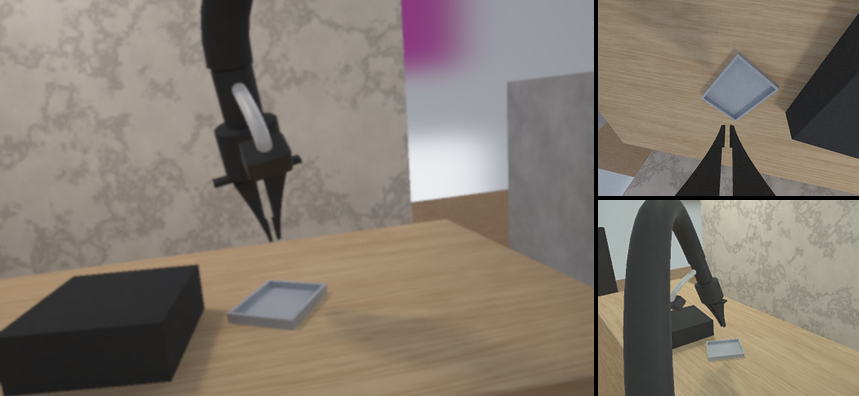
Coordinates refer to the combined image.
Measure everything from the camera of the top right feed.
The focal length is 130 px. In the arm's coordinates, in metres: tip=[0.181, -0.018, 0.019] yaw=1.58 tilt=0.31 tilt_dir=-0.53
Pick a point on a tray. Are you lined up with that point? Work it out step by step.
Tray: pixel (739, 88)
Spot straight below the gripper: (736, 89)
Offset right in the picture ≈ 0.006 m
Offset up in the picture ≈ 0.003 m
Picture right, in the arm's axes = (cos(yaw), sin(yaw)) = (cos(1.58), sin(1.58)) = (-0.009, 1.000)
Picture up, in the arm's axes = (-sin(yaw), cos(yaw)) = (-1.000, -0.009)
Move = offset right · picture right + offset up · picture up = 0.006 · (-0.009, 1.000) + 0.003 · (-1.000, -0.009) = (-0.003, 0.006) m
New position = tip + move = (0.181, -0.018) + (-0.003, 0.006) = (0.178, -0.012) m
Length of the move = √((-0.003)² + 0.006²) = 0.007 m
Lined up (within 0.02 m)? 0.007 < 0.02, so yes
